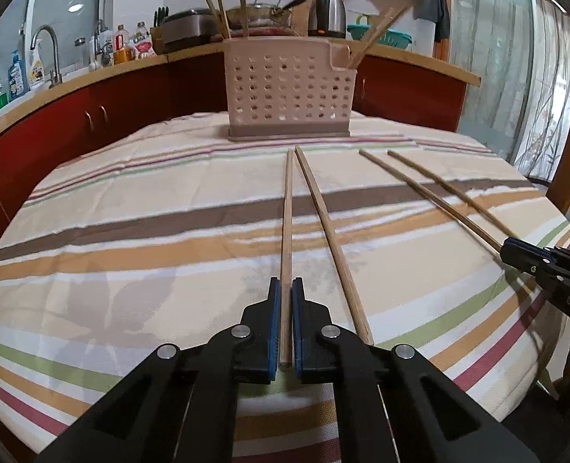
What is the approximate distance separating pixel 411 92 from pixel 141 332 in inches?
31.84

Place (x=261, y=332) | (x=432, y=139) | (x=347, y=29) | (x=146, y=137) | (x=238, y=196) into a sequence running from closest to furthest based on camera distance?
(x=261, y=332), (x=238, y=196), (x=146, y=137), (x=432, y=139), (x=347, y=29)

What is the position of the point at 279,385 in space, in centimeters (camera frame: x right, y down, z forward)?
(-0.3, 7.4, 9.7)

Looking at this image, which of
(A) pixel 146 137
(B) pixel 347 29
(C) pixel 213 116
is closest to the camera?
(A) pixel 146 137

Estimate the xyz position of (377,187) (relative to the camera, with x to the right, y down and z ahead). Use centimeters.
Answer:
(9.5, -4.5, 22.9)

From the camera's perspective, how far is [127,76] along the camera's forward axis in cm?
55.7

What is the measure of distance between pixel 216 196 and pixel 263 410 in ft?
0.58

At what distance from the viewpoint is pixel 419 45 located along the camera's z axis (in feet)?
2.15

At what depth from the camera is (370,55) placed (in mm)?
523

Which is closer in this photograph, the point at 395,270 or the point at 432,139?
the point at 395,270

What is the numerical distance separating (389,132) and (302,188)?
0.26 metres

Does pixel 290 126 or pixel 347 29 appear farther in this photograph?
pixel 347 29

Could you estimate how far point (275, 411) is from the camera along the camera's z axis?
0.286ft

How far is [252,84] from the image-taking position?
26.1cm

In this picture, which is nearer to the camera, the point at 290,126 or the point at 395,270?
the point at 395,270

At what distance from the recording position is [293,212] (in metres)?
0.19

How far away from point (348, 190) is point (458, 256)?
12.0 centimetres

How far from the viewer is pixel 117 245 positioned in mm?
162

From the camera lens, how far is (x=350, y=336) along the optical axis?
0.08 m

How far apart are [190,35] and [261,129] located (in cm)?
91.1

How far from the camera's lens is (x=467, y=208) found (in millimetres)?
208

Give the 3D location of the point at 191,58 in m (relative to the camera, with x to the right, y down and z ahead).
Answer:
(-0.361, -0.656, 0.678)

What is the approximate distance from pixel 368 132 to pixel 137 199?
353 mm
